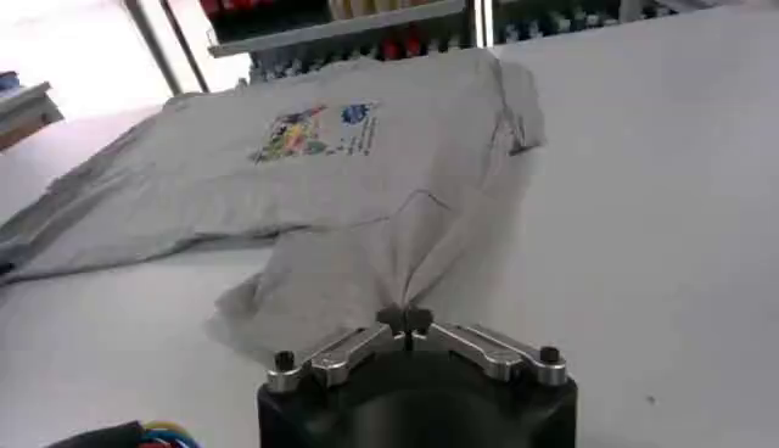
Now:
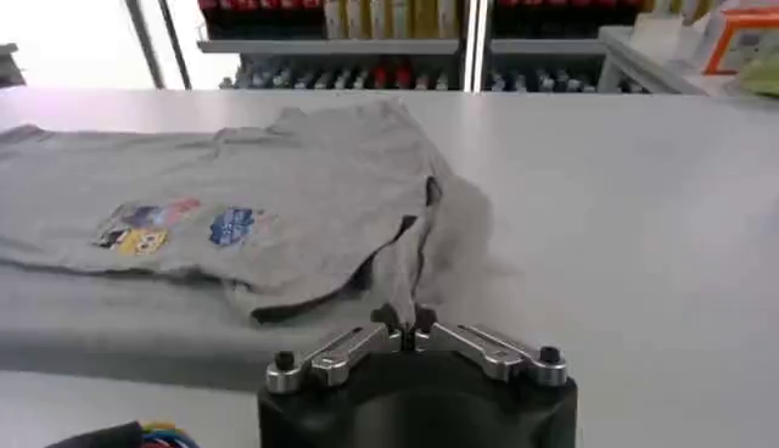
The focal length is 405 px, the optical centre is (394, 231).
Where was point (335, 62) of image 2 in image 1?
[343, 43]
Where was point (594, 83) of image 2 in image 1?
[615, 14]
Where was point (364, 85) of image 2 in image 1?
[375, 61]
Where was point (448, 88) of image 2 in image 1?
[460, 47]
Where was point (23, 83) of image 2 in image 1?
[62, 118]
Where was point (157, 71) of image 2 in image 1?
[173, 80]
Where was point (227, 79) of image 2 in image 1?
[241, 80]
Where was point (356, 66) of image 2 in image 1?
[364, 43]
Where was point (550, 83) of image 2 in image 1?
[566, 24]
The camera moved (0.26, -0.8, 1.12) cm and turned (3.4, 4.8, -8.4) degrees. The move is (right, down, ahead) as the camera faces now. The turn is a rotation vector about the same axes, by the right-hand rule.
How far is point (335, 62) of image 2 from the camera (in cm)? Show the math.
In image 1: (343, 43)
Lens distortion: small
Without the rotation = (343, 43) rotated by (-3.4, -4.8, 8.4) degrees = (336, 62)
Disparity in x = 336 - 335 = 1 px, too small to triangulate
Depth ≈ 155.9 cm
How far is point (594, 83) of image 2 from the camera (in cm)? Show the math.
In image 1: (615, 14)
Lens distortion: small
Without the rotation = (615, 14) rotated by (-3.4, -4.8, 8.4) degrees = (593, 82)
Disparity in x = 593 - 594 = -1 px, too small to triangulate
Depth ≈ 134.0 cm
